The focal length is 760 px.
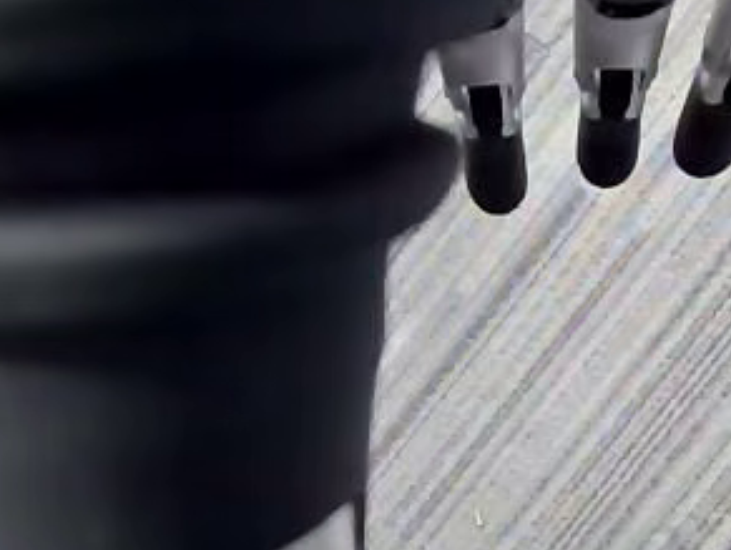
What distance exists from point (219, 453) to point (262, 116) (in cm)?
2.7

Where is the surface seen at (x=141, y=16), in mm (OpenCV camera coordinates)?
(-13, -16, 52)

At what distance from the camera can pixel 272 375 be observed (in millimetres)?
65

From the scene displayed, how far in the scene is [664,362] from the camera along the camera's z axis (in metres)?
0.573

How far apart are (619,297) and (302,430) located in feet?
1.903

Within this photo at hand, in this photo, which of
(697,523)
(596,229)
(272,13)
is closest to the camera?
(272,13)

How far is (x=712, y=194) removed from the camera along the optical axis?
0.583 meters

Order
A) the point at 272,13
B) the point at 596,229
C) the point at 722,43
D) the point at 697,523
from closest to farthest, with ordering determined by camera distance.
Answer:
1. the point at 272,13
2. the point at 722,43
3. the point at 697,523
4. the point at 596,229

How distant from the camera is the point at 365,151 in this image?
62 millimetres

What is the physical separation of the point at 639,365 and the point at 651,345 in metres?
0.019

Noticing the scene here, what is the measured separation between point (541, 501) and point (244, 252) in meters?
0.597

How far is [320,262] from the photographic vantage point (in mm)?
64

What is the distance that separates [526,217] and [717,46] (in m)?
0.550

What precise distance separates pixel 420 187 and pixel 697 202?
58.6 cm

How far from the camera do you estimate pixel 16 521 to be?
6.5 cm

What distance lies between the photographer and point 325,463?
0.071 meters

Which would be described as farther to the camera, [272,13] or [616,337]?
[616,337]

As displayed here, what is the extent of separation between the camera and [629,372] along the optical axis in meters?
0.587

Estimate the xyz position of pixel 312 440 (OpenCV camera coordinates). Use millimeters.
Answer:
(-5, 15, 69)

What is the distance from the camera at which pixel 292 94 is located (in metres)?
0.057

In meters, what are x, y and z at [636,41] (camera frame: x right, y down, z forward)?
(0.047, -0.041, 0.129)

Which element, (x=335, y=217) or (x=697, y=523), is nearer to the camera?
(x=335, y=217)

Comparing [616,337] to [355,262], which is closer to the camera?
[355,262]
